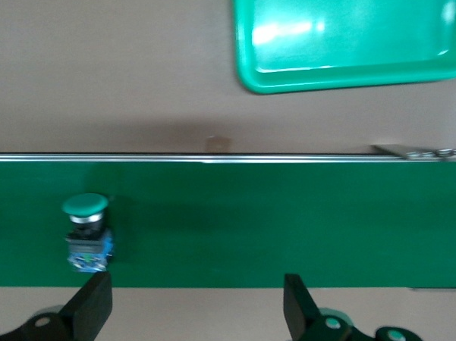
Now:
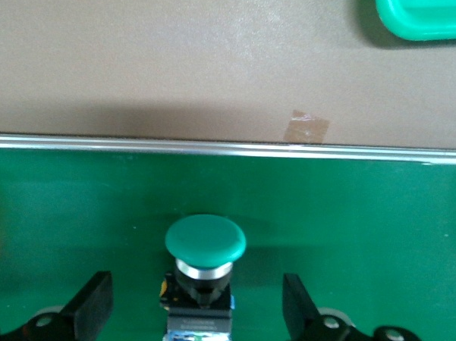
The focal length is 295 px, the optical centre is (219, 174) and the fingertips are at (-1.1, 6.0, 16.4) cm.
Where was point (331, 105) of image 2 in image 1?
[230, 129]
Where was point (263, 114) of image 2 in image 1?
[189, 135]
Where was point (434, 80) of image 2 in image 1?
[292, 112]
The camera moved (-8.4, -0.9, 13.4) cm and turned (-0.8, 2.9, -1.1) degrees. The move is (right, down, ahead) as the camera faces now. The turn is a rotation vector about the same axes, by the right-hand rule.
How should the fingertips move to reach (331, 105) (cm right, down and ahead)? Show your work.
In image 1: (230, 129)
Lens distortion: small
With the camera's turn undone = (230, 129) rotated by (0.8, -2.9, 1.1) degrees = (216, 125)
Parallax in x = 216 - 331 = -115 px
Pixels from centre = 216 - 219 = -3 px
Depth = (focal length * move right - pixels from centre * move ahead) / parallax = (295 * (-8.4) - (-3) * 13.4) / (-115) = (-2478 - (-40.2)) / (-115) = -2437.8 / (-115) = 21.2 cm
Right of the camera = (x - centre x) * depth / focal length = (331 - 219) * 21.2 / 295 = 8.0 cm
Down from the camera = (y - centre y) * depth / focal length = (105 - 174) * 21.2 / 295 = -5.0 cm
From the fingertips = (right, down, depth) - fingertips = (8.0, -5.0, 21.2) - (-1.1, 6.0, 16.4) = (9.1, -11.0, 4.8) cm
Would the fingertips close on that exact spot? no
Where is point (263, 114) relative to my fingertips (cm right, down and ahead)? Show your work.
In image 1: (189, 135)
Lens distortion: small
With the camera's turn undone = (189, 135) rotated by (0.8, -2.9, 1.1) degrees = (175, 130)
Parallax in x = 175 - 263 = -88 px
Pixels from centre = 175 - 219 = -44 px
Depth = (focal length * move right - pixels from centre * move ahead) / parallax = (295 * (-8.4) - (-44) * 13.4) / (-88) = (-2478 - (-589.6)) / (-88) = -1888.4 / (-88) = 21.5 cm
Right of the camera = (x - centre x) * depth / focal length = (263 - 219) * 21.5 / 295 = 3.2 cm
Down from the camera = (y - centre y) * depth / focal length = (114 - 174) * 21.5 / 295 = -4.4 cm
From the fingertips = (right, down, depth) - fingertips = (3.2, -4.4, 21.5) - (-1.1, 6.0, 16.4) = (4.3, -10.4, 5.1) cm
Would the fingertips close on that exact spot? no
